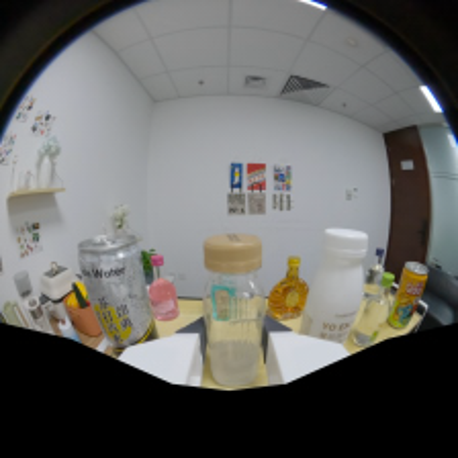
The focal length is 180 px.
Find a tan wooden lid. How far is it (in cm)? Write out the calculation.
Location: (225, 254)
Edge pixels: (205, 253), (260, 253)
Size in pixels = 260 − 205 = 55 px
Physical size ≈ 2.9 cm
Depth = focal length × physical size ÷ size in pixels = 180 × 2.9 ÷ 55 = 9.5 cm
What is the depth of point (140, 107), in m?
1.365
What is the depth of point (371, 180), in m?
1.877
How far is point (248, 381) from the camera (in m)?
0.102
